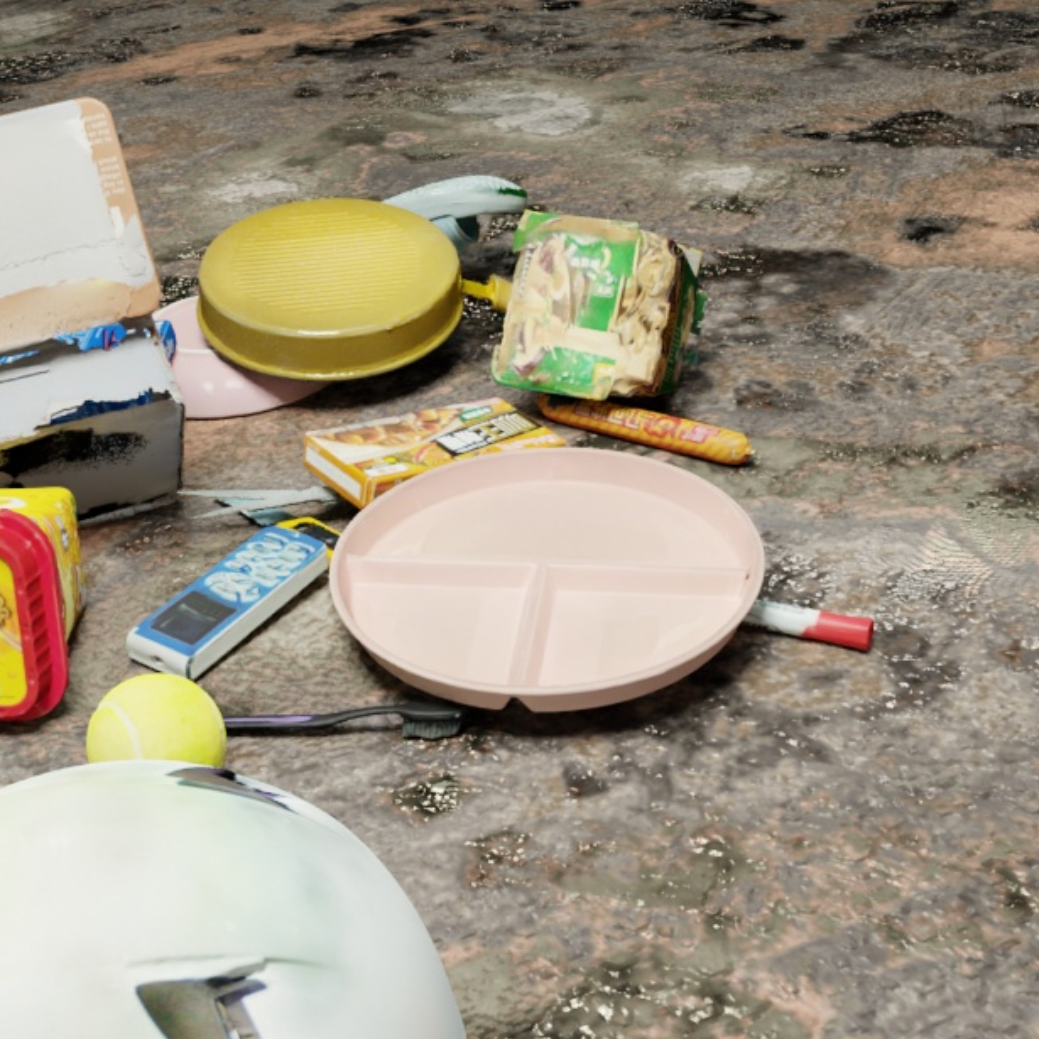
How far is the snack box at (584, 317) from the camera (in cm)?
105.5
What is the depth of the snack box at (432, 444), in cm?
97.2
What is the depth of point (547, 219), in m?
1.190
